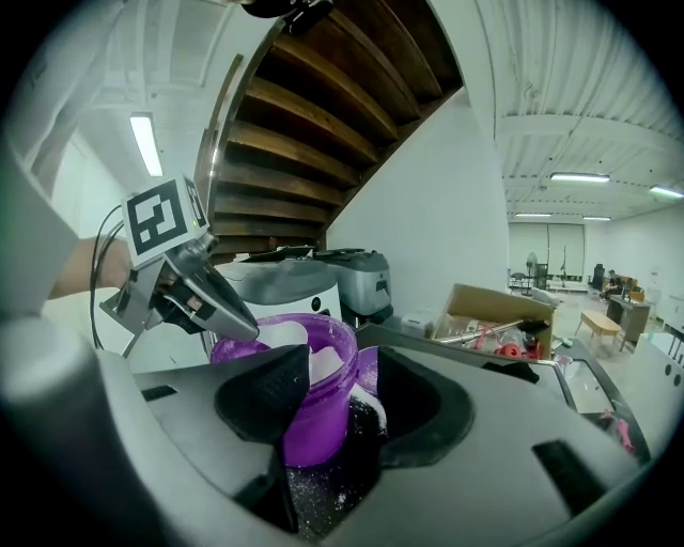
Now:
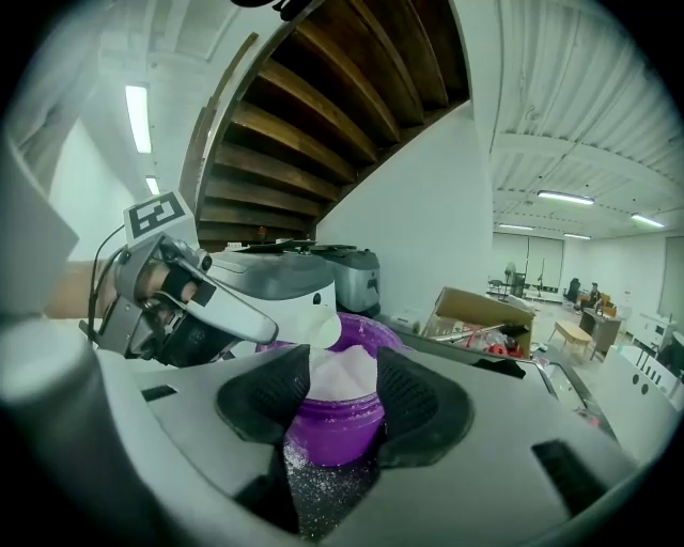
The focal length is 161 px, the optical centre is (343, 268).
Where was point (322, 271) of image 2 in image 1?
[321, 275]
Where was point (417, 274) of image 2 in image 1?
[428, 272]
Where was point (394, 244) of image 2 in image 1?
[403, 243]
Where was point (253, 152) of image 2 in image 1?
[255, 166]
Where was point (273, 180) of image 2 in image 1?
[276, 191]
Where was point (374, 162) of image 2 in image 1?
[375, 163]
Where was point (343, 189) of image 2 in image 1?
[348, 193]
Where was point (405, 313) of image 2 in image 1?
[417, 314]
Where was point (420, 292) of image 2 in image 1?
[433, 291]
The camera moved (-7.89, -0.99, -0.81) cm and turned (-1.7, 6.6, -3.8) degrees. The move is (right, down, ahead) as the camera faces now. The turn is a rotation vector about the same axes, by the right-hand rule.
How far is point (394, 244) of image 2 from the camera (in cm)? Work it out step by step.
In image 1: (403, 243)
Lens distortion: small
Corrected for the turn = (403, 243) rotated by (1.7, -6.6, 3.8) degrees = (385, 242)
Shift in x = 385 − 394 = -9 px, too small to triangulate
Depth by eye ≈ 135.7 cm
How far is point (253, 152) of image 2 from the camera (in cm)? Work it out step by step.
In image 1: (255, 166)
Lens distortion: too large to triangulate
Depth by eye ≈ 88.2 cm
